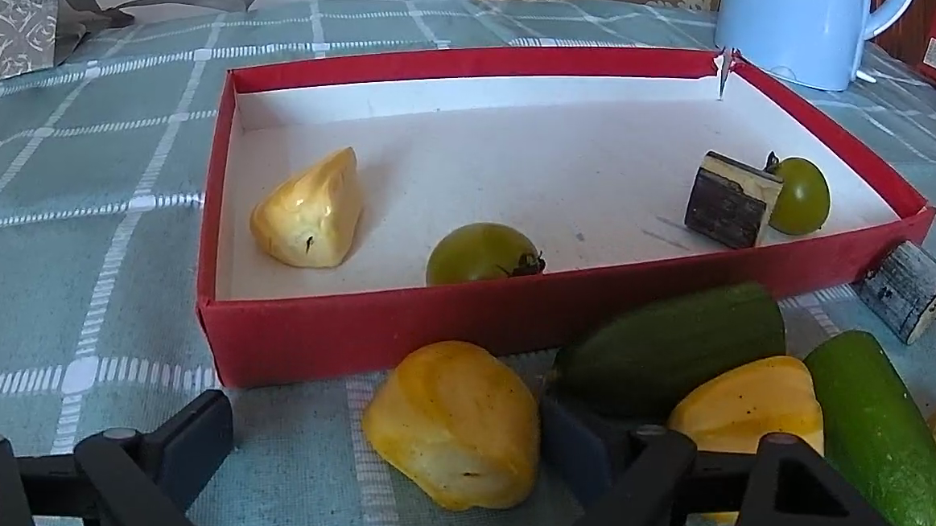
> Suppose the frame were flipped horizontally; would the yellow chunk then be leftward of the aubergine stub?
no
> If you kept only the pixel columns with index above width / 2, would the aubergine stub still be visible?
yes
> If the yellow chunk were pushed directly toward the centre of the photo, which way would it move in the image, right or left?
right
